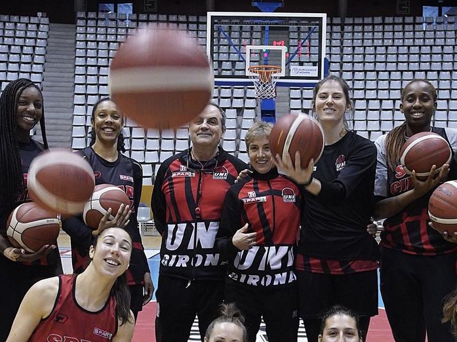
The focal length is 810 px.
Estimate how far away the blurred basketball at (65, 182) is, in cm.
275.8
